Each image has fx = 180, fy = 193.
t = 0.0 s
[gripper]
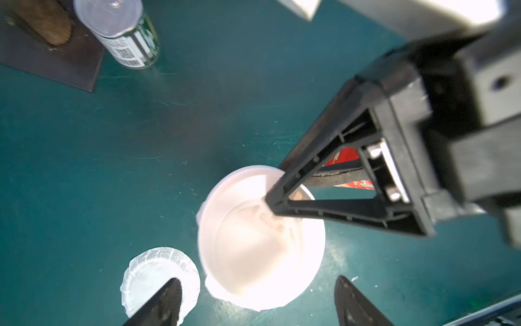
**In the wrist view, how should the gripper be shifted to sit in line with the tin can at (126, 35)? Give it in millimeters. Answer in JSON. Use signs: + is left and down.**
{"left_mm": 161, "down_mm": -130}

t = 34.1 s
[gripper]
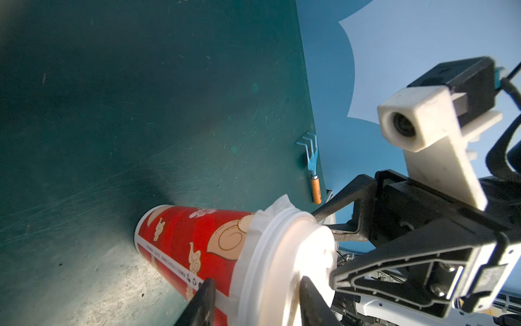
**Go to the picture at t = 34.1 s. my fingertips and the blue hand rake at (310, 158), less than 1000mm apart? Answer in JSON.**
{"result": true}

